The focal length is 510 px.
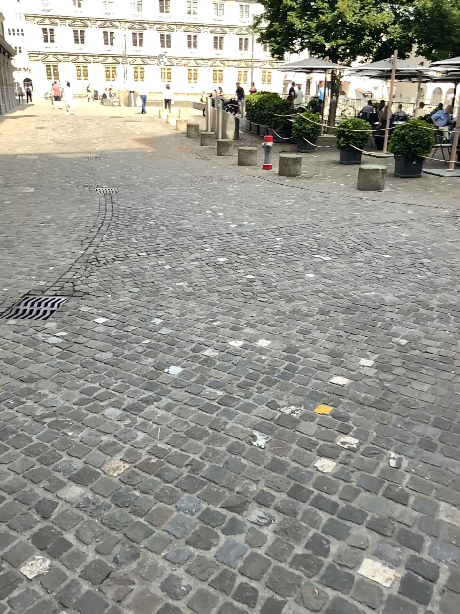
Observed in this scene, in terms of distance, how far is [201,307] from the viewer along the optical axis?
4047mm

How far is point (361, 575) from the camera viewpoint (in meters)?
1.70

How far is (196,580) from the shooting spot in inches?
66.1

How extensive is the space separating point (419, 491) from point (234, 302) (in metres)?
2.32

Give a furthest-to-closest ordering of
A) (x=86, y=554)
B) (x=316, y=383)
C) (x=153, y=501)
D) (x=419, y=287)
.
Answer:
1. (x=419, y=287)
2. (x=316, y=383)
3. (x=153, y=501)
4. (x=86, y=554)

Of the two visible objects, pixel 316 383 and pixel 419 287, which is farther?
pixel 419 287

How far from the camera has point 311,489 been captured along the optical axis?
2090 millimetres

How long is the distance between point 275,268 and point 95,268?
176 centimetres

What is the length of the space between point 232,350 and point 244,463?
44.9 inches

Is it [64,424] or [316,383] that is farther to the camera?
[316,383]

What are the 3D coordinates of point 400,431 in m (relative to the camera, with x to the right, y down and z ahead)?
(0.82, 0.63, 2.45)

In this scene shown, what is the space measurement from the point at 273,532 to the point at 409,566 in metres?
0.48

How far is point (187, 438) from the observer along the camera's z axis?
243 centimetres

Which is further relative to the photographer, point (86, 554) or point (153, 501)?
point (153, 501)

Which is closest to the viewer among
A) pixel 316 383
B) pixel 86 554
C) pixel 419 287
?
pixel 86 554

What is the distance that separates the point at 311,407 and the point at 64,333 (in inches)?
74.5

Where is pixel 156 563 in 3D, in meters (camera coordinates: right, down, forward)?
(-0.25, 0.90, 1.74)

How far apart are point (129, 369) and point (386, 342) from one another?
5.51ft

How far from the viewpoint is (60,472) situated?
85.7 inches

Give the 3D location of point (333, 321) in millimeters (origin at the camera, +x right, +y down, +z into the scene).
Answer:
(762, 155, 3734)

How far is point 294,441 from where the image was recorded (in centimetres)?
240

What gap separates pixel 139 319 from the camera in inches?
151

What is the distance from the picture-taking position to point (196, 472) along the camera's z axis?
86.3 inches
